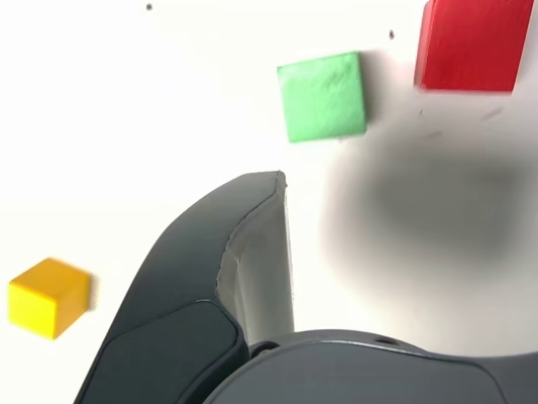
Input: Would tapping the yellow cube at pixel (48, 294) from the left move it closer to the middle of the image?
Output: yes
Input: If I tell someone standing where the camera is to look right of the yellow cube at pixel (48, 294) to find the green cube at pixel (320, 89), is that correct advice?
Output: yes
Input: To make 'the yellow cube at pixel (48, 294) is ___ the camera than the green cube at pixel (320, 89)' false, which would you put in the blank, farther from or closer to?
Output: closer to
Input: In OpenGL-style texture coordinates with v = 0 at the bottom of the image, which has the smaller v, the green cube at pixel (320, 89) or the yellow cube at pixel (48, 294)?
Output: the yellow cube
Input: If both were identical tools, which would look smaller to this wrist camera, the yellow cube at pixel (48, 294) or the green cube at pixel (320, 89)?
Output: the yellow cube
